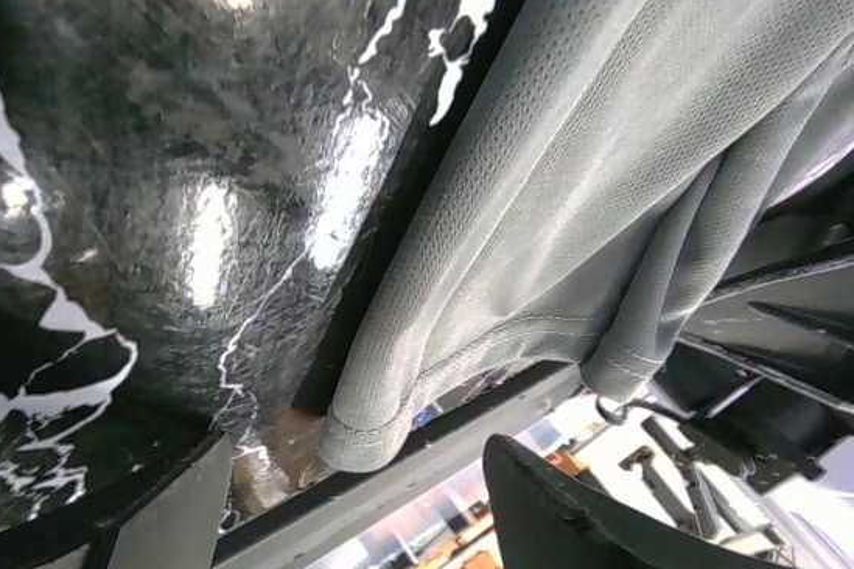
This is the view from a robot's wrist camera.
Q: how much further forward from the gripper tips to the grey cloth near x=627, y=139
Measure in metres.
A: ~0.063 metres
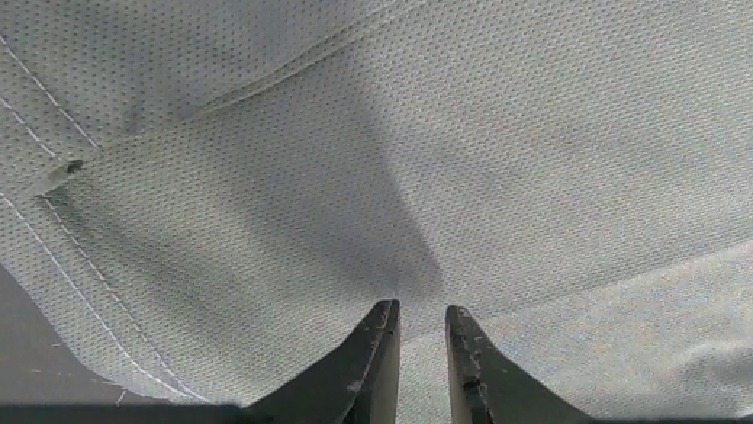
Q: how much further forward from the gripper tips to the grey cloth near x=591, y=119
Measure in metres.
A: ~0.030 metres
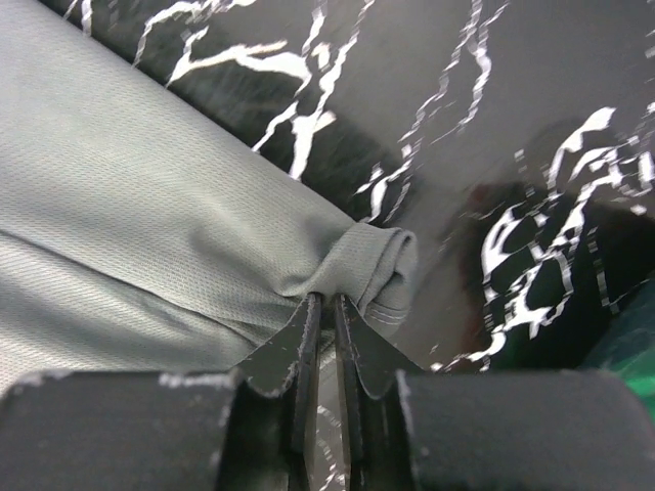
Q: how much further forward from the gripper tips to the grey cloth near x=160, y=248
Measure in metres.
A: ~0.007 metres
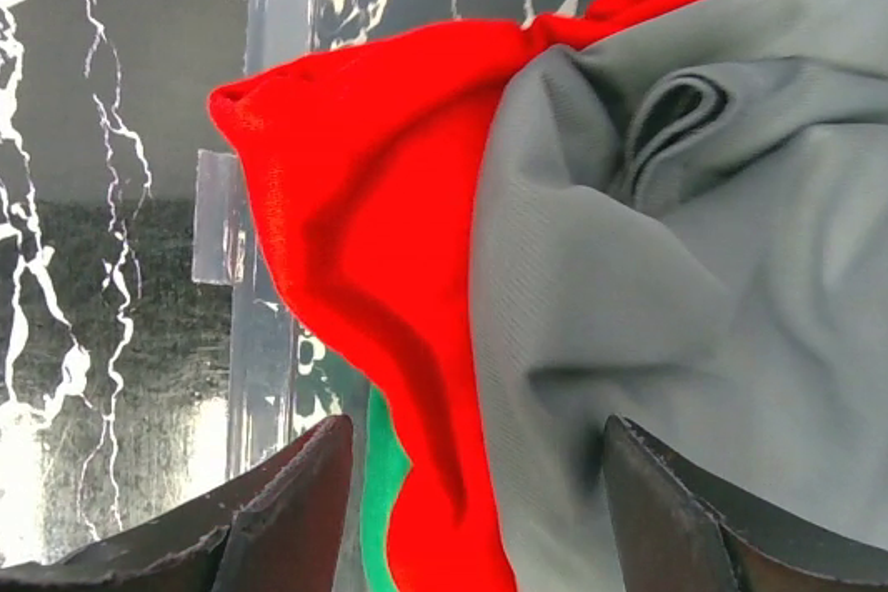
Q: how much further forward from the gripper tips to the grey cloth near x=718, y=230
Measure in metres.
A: ~0.052 metres
